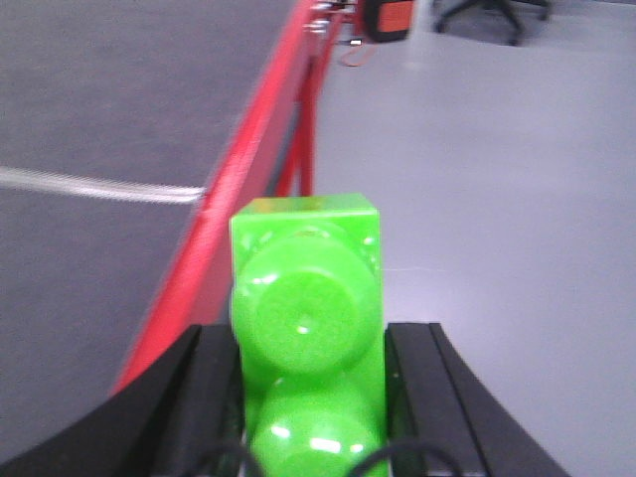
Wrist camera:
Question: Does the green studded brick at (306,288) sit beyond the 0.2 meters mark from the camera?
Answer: no

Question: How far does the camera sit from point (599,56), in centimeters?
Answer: about 237.2 centimeters

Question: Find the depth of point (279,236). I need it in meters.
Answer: about 0.109 meters

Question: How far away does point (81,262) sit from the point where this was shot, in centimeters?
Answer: about 50.2 centimeters

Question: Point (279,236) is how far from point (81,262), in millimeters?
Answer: about 451 millimeters

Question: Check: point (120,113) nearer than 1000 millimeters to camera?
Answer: yes

